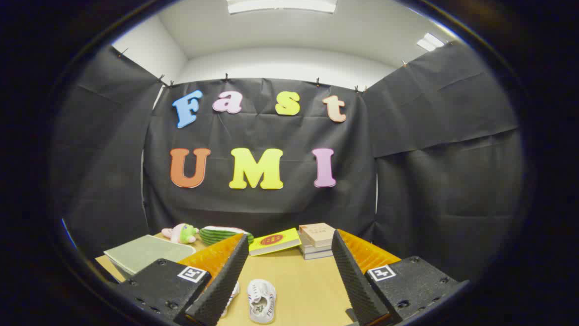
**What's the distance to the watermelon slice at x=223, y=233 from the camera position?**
26.9 in

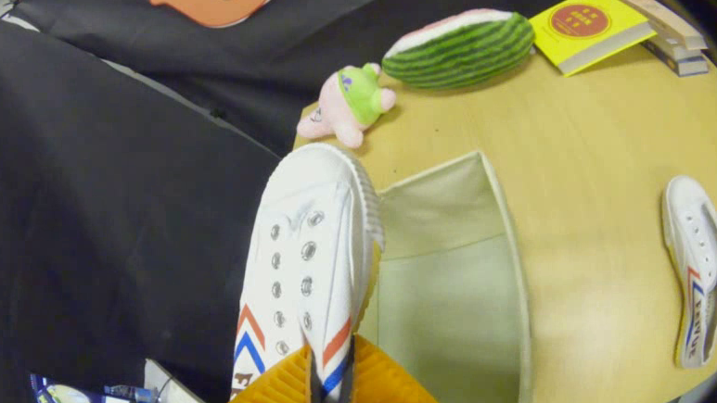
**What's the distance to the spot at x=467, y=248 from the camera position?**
14.4 in

